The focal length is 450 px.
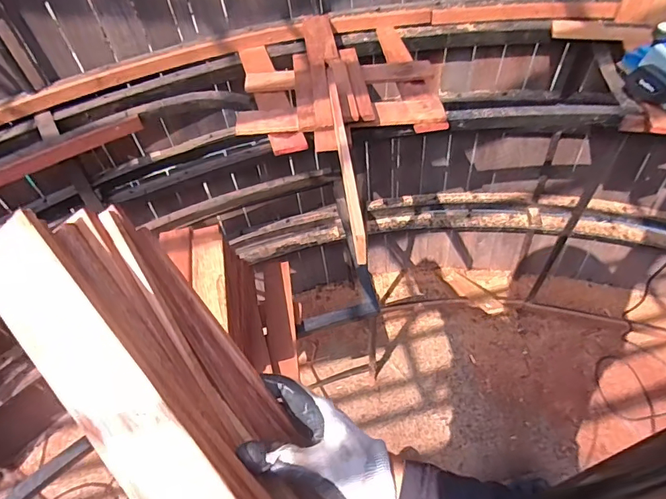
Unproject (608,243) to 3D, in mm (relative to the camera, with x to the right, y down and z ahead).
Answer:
(909, -21, 1474)

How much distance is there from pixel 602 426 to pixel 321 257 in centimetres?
100.1

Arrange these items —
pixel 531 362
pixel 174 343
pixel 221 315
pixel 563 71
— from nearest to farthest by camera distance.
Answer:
pixel 174 343, pixel 221 315, pixel 563 71, pixel 531 362

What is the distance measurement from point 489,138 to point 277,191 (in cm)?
66.7

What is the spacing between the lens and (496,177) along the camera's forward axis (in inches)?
57.58

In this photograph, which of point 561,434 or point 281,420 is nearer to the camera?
point 281,420

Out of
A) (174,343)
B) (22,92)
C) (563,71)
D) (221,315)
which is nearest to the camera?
(174,343)

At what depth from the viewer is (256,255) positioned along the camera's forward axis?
1.46m

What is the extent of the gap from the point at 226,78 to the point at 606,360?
1.41 meters

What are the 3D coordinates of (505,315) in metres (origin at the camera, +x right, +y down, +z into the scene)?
(0.587, 0.223, 1.516)

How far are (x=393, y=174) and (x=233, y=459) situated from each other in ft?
4.02

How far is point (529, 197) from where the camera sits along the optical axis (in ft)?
4.76

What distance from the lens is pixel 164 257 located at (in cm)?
43.4

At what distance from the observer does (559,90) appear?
4.163 ft

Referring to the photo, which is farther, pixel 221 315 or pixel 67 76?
pixel 67 76

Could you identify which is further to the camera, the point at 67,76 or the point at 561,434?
the point at 561,434

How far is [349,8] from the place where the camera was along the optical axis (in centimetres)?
113.0

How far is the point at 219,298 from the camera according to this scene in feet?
2.83

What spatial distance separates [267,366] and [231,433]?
57.9cm

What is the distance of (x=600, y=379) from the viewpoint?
1.40 meters

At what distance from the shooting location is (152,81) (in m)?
1.10

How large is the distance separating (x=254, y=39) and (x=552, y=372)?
4.269 feet

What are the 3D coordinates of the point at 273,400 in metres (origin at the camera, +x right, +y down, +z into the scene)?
(-0.055, 0.139, 0.411)
